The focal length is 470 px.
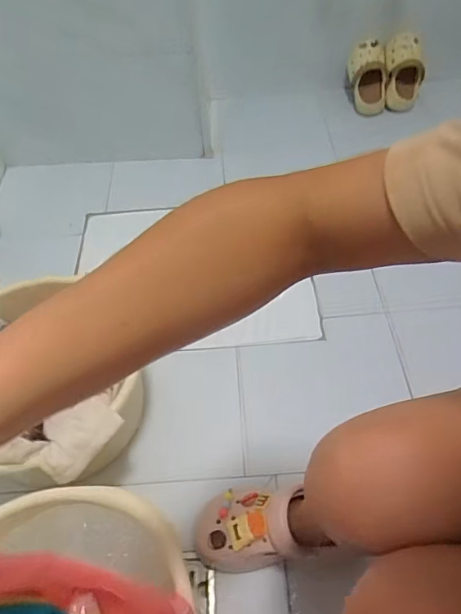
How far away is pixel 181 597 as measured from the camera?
50.6 centimetres

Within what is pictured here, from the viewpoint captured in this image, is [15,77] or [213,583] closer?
[213,583]

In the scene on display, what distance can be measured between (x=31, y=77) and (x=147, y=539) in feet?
3.654

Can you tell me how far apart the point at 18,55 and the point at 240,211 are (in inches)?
43.46

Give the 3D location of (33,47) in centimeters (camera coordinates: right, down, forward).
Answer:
(-45.0, -59.2, 106.7)

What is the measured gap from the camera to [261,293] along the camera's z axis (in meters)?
0.268

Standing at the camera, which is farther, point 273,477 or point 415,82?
point 415,82

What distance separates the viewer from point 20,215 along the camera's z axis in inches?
49.19

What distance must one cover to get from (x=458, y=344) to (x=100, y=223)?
2.821ft

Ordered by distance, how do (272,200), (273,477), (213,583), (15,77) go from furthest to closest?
(15,77) > (273,477) > (213,583) > (272,200)

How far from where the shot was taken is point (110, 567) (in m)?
0.584

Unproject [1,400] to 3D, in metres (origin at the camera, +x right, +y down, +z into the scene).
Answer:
(-0.084, 0.034, 0.170)

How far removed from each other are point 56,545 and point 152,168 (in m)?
0.985

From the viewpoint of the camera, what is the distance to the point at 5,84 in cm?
114.8

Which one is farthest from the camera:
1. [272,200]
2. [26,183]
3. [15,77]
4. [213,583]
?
[26,183]

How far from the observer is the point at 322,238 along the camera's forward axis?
0.879ft

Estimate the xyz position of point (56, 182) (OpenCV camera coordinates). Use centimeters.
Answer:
(-48.3, -34.6, 129.9)

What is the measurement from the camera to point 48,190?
130.1cm

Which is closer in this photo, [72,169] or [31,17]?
[31,17]

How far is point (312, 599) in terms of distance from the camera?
65.0 cm

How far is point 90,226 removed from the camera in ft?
3.848

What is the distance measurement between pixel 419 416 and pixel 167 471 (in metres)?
0.551
